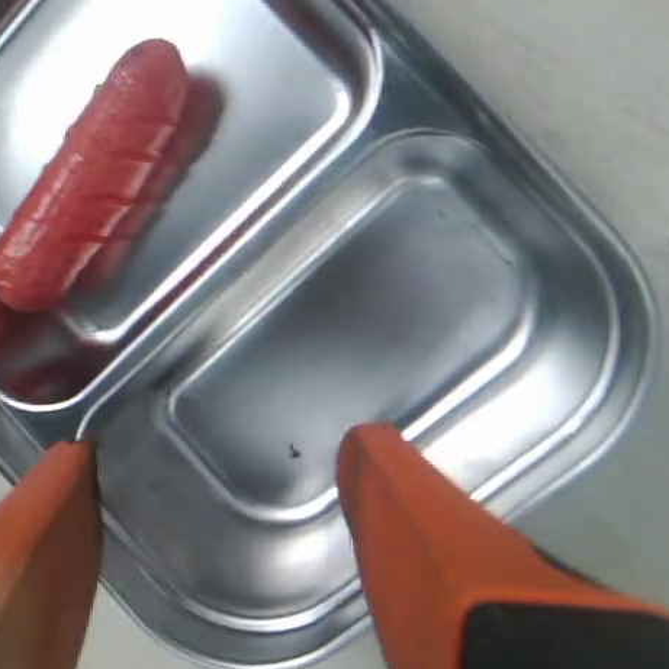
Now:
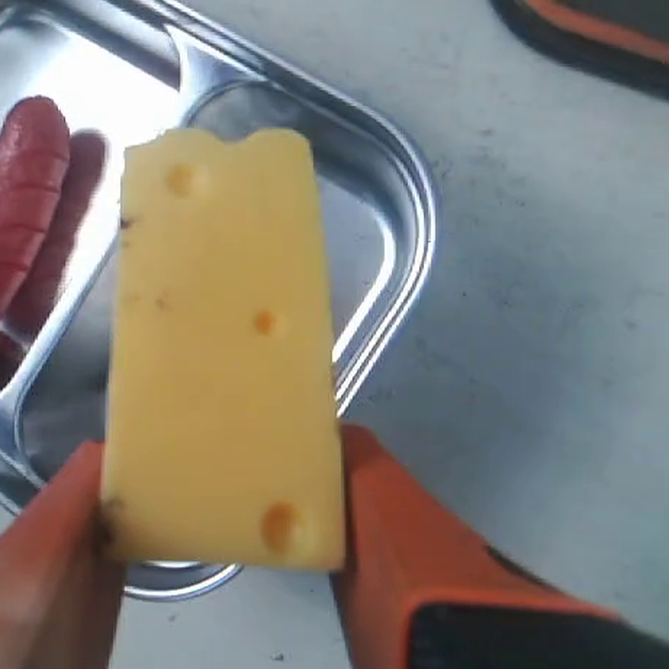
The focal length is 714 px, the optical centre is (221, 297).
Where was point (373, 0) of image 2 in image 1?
[602, 20]
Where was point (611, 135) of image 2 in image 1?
out of view
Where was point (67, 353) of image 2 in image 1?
[147, 375]
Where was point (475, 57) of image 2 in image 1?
out of view
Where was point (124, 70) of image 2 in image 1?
[264, 18]
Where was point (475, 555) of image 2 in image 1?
on the gripper
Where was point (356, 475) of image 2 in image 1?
on the gripper
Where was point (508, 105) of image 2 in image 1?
out of view
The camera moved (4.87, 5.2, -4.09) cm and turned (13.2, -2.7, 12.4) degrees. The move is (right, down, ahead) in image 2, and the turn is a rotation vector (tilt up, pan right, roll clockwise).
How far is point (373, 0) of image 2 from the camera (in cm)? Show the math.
In image 1: (602, 20)
Lens distortion: small
With the camera's turn undone = (602, 20) rotated by (-13.2, 2.7, -12.4) degrees = (568, 118)
Shift in x = 568 - 373 = 195 px
Pixels from centre = 568 - 221 = 347 px
Depth = (focal length * move right - pixels from centre * move ahead) / shift = (714 * 4.87 - 347 * (-4.09)) / 195 = (3477.18 - (-1419.23)) / 195 = 4896.41 / 195 = 25.1 cm
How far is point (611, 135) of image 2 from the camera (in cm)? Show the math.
In image 1: out of view, so can't triangulate
Estimated depth: about 22.7 cm
